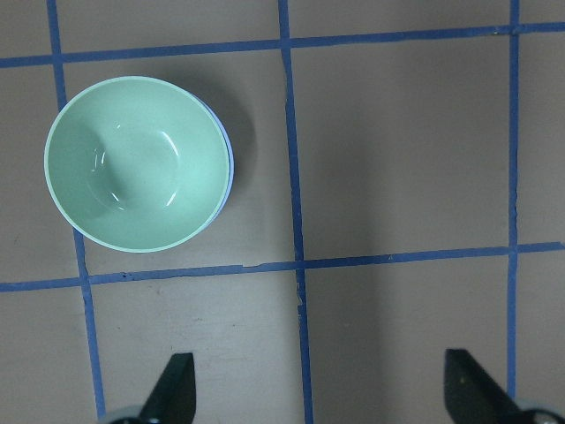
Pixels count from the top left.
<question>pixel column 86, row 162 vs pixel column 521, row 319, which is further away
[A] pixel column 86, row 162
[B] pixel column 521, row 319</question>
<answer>B</answer>
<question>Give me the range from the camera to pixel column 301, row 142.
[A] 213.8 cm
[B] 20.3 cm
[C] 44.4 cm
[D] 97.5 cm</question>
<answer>C</answer>
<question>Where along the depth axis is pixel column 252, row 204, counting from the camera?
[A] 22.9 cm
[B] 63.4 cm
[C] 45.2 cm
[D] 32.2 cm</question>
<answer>C</answer>
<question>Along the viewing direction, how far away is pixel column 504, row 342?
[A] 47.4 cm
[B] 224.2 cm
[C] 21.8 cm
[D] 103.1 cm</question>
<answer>A</answer>
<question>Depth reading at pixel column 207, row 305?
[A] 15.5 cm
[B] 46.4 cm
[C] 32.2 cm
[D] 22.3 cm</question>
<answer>B</answer>
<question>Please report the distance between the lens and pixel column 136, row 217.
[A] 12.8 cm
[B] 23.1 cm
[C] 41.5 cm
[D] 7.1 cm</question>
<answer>C</answer>
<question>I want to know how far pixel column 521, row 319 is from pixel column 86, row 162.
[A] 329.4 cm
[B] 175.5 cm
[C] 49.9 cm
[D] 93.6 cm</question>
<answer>C</answer>
